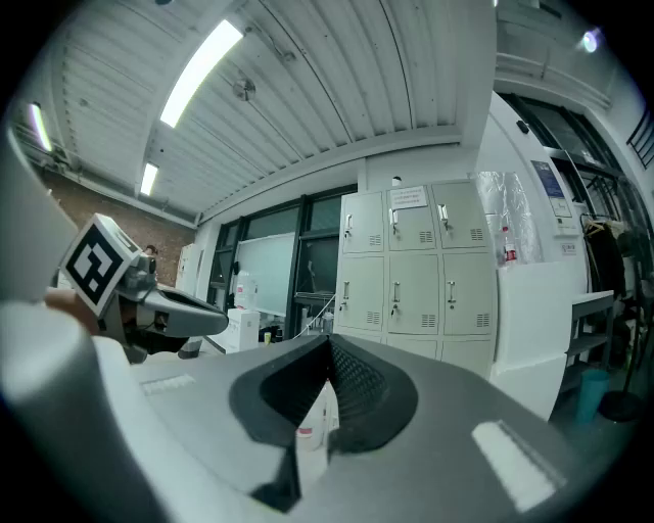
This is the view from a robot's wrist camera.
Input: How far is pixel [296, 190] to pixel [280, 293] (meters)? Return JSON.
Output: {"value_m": 1.55}
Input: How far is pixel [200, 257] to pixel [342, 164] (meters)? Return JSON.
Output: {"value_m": 3.62}
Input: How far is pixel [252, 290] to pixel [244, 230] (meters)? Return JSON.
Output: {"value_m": 1.87}
